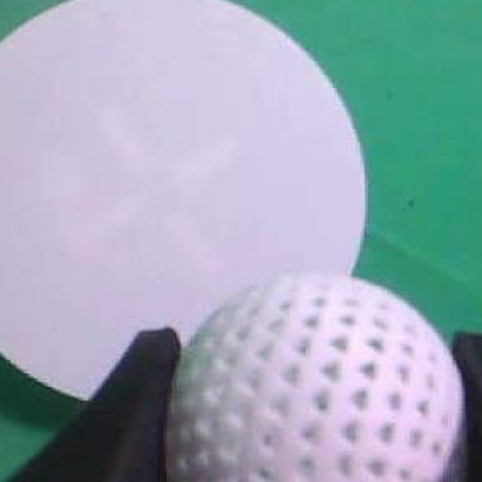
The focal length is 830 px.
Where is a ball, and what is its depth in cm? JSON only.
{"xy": [314, 423], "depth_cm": 9.1}
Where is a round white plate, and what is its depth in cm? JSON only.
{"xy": [148, 155], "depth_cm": 23.9}
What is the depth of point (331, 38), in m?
0.250
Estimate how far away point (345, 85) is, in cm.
24.8
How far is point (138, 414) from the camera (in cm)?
9.2
